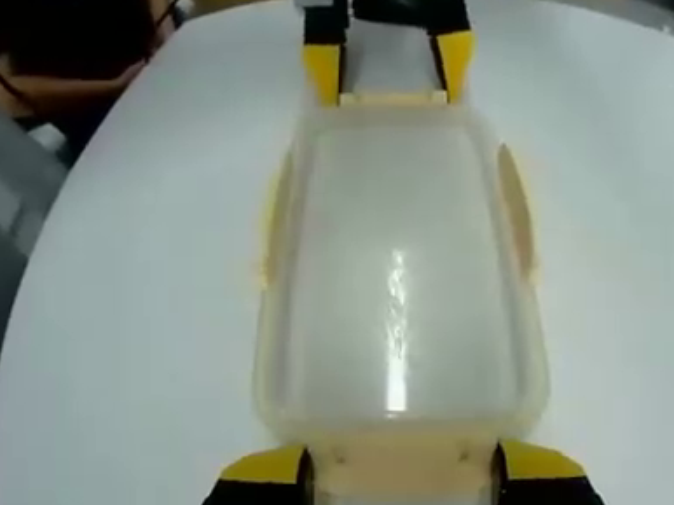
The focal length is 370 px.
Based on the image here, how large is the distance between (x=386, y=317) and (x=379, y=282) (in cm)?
1.4

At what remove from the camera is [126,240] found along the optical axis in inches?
7.55

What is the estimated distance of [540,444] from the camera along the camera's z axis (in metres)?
0.107

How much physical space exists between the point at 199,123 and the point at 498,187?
200 mm

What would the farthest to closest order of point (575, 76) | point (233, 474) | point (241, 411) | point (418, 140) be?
1. point (575, 76)
2. point (418, 140)
3. point (241, 411)
4. point (233, 474)

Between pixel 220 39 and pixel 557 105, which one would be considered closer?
pixel 557 105

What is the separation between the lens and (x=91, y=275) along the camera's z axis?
0.603 feet

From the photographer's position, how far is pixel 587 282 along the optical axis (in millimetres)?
137

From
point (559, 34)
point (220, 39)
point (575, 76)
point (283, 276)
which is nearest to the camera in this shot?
point (283, 276)

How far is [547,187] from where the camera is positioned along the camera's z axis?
0.167m

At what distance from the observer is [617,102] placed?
0.204 metres

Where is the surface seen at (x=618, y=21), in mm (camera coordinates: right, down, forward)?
(337, -306, 298)

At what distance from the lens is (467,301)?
0.139 m

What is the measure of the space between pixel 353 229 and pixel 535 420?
106 millimetres

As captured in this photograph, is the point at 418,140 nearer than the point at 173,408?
No

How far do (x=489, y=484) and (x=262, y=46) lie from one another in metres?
0.348

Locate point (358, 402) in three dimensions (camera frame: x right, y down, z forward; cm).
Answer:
(0.7, 5.3, 12.3)

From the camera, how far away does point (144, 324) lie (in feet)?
0.528

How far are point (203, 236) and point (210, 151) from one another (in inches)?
2.64

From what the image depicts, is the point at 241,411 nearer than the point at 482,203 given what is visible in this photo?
Yes

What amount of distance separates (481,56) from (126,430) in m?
0.327

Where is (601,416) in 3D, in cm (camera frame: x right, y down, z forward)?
(10.0, 6.4, 10.6)

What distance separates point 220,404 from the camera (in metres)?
0.136
